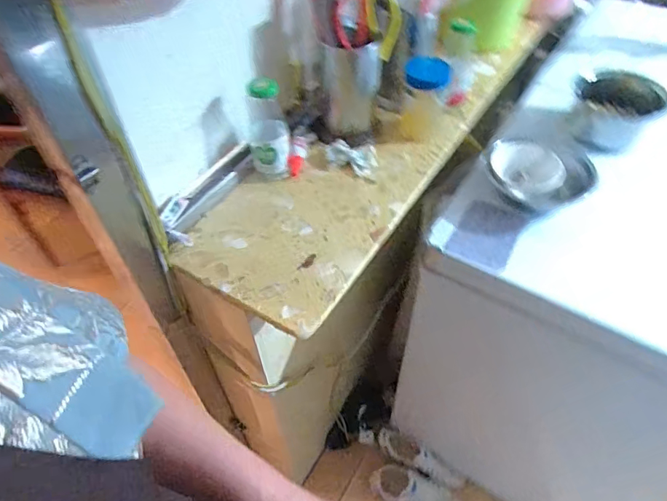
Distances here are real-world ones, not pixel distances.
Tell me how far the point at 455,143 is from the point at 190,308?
541 millimetres

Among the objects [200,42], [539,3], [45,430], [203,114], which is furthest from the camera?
[539,3]

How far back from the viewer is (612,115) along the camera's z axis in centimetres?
87.8

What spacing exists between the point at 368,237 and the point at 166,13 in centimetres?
37.5

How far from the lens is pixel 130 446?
9.49 inches

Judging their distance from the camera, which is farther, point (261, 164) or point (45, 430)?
point (261, 164)

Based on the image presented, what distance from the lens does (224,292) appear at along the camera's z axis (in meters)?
0.638

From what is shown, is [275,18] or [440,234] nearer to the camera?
[275,18]

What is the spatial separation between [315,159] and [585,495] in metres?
1.002

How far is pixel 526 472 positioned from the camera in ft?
3.898

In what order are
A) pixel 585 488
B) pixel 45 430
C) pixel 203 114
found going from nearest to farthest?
pixel 45 430
pixel 203 114
pixel 585 488

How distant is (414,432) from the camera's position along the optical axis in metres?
1.294

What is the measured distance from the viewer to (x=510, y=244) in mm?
735

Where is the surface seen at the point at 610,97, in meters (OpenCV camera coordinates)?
(0.515, -0.284, 0.885)

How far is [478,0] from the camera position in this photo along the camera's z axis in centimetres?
88.2

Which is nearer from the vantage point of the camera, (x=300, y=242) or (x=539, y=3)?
(x=300, y=242)

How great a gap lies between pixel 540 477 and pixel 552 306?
0.675 meters

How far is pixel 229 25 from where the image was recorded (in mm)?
642

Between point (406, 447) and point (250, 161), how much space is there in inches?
36.37

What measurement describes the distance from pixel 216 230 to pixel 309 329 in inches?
8.92

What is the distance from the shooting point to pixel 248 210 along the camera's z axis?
73.3cm

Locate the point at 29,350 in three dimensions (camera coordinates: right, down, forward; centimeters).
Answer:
(-13.8, 4.5, 21.6)

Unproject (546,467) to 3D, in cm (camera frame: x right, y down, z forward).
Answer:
(51.8, 52.7, 115.9)
